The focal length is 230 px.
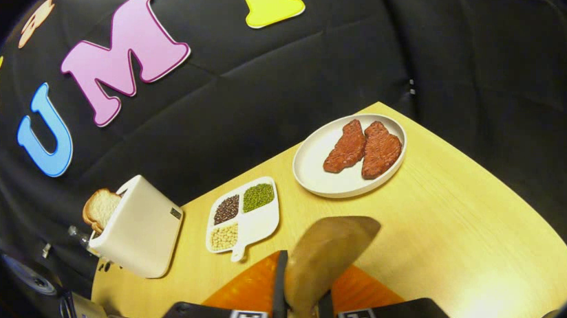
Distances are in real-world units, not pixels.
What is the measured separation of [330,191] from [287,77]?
1.282ft

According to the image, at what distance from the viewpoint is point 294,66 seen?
0.537 meters

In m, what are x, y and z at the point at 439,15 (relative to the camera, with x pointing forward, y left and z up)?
(0.361, -0.416, 0.452)

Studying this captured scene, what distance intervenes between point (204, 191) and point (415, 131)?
0.596 meters

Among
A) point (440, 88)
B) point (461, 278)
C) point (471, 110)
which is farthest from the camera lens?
point (440, 88)

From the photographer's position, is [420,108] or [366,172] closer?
[366,172]

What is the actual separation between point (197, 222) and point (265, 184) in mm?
193

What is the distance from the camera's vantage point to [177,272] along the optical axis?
0.349 metres

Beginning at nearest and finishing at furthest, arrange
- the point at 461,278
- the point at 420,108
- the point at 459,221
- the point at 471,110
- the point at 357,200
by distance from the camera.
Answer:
the point at 461,278
the point at 459,221
the point at 357,200
the point at 471,110
the point at 420,108

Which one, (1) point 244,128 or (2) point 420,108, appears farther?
(2) point 420,108

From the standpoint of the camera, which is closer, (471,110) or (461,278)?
(461,278)

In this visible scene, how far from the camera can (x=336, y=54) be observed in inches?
21.29

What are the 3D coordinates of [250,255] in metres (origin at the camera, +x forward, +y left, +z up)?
(0.308, 0.052, -0.168)

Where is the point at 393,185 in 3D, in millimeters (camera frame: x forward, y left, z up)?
(276, -151, -42)

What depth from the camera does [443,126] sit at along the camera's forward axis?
0.628 metres

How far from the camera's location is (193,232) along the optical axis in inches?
16.81

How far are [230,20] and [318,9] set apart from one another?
9.31 inches

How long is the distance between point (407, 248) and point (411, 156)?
163 millimetres

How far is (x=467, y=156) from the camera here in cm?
23.4

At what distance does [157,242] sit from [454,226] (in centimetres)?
49.8

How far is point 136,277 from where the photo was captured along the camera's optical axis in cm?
38.6

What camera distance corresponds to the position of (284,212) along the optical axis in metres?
0.348

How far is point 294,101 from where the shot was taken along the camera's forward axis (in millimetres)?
584
